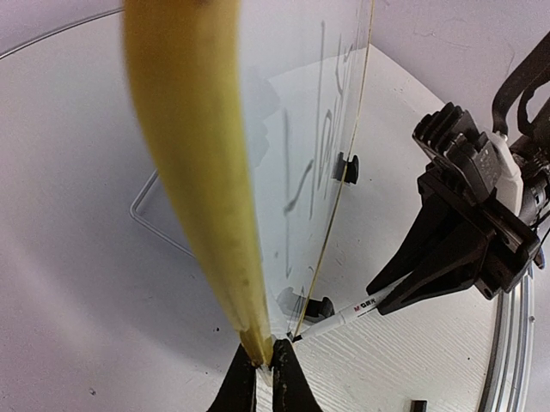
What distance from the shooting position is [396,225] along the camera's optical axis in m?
0.302

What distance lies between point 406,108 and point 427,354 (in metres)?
0.409

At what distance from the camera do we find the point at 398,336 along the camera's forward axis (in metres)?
0.230

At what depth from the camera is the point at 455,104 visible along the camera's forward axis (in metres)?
0.587

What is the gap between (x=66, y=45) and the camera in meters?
0.282

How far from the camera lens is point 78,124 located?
23.3 centimetres

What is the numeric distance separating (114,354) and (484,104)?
801mm

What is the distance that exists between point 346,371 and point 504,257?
0.144m

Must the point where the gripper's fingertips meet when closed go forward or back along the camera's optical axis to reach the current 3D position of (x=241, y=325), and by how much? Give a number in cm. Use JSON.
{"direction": "back", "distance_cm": 2.8}

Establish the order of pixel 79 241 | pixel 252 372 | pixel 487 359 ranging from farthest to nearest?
pixel 487 359 > pixel 79 241 > pixel 252 372

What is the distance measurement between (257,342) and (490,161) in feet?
0.404

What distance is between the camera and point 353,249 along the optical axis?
26.5cm

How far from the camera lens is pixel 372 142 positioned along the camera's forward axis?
0.368 m

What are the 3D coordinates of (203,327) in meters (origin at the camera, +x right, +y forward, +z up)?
(-0.045, 0.186, -0.088)

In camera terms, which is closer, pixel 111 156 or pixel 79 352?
pixel 79 352

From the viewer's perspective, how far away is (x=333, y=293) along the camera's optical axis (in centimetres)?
23.4

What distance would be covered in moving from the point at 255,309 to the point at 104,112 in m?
0.268

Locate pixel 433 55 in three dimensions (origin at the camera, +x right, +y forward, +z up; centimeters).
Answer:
(38.7, 54.9, 33.9)

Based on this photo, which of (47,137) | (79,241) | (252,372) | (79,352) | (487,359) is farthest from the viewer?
(487,359)

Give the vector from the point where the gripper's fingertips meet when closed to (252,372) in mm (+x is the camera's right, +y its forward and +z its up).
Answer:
(-5, -21, 4)

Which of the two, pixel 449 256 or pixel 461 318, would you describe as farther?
pixel 461 318

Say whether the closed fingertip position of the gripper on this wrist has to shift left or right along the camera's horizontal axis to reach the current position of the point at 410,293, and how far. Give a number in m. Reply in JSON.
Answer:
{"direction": "right", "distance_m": 0.091}

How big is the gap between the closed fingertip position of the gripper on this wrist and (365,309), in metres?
0.105

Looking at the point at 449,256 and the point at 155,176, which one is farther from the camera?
the point at 155,176

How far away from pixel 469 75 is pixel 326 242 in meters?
0.594

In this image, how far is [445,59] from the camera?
21.18 inches

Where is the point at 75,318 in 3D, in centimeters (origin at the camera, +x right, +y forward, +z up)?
(-13.0, 15.7, -7.9)
